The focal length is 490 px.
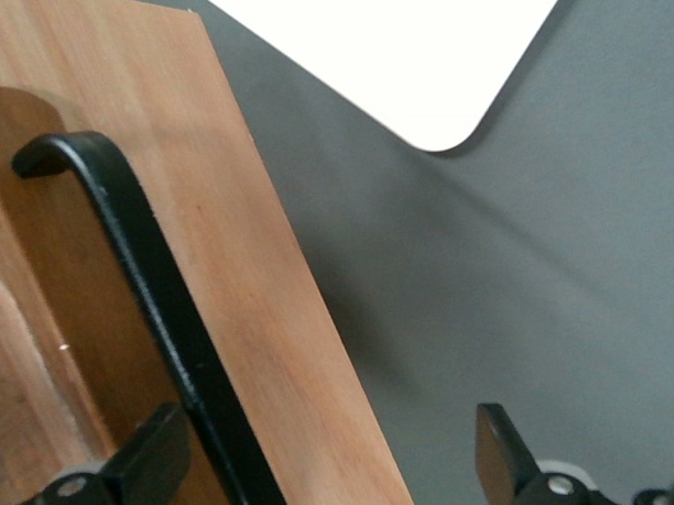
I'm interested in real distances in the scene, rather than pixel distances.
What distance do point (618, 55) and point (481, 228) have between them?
137mm

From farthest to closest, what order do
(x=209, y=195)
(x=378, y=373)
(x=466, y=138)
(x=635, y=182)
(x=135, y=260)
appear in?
(x=378, y=373) → (x=466, y=138) → (x=635, y=182) → (x=209, y=195) → (x=135, y=260)

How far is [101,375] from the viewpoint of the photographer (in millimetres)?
153

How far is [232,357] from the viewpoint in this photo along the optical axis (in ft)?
0.614

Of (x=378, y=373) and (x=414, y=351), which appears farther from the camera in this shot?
(x=378, y=373)

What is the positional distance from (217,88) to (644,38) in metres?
0.243

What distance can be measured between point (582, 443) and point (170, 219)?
1.127 ft

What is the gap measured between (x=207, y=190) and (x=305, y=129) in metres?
0.213

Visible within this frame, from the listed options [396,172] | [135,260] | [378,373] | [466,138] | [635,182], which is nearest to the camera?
[135,260]

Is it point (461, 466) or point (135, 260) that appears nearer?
point (135, 260)

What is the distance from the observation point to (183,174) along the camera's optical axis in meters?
0.193

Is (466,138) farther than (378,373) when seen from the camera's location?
No

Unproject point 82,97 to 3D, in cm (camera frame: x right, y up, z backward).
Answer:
(-8.8, 5.4, -17.1)

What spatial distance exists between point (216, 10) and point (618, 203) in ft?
1.123

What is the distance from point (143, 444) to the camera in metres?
0.118

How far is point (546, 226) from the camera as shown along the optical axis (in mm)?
329

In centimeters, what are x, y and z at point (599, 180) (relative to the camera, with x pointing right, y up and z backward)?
(16.8, 4.6, -30.6)

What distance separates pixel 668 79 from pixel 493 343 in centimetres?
21.0

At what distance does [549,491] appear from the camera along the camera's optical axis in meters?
0.092

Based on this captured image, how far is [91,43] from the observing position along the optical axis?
178 millimetres

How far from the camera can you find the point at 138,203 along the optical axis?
0.141m

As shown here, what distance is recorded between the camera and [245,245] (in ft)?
0.677

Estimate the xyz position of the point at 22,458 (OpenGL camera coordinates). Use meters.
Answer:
(-0.084, -0.055, -0.135)
